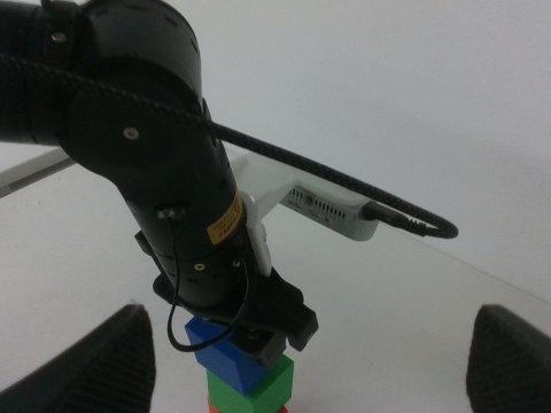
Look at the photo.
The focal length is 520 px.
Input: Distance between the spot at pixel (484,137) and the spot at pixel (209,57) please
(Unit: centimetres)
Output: Around 42.5 centimetres.
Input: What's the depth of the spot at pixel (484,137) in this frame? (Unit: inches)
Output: Around 21.5 inches.
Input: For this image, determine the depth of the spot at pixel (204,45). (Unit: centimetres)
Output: Around 77.7 centimetres.
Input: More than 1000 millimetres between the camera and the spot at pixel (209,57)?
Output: No.
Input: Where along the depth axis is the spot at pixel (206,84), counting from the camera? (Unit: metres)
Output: Around 0.819 metres.
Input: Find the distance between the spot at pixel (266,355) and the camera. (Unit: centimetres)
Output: Around 34.8 centimetres.
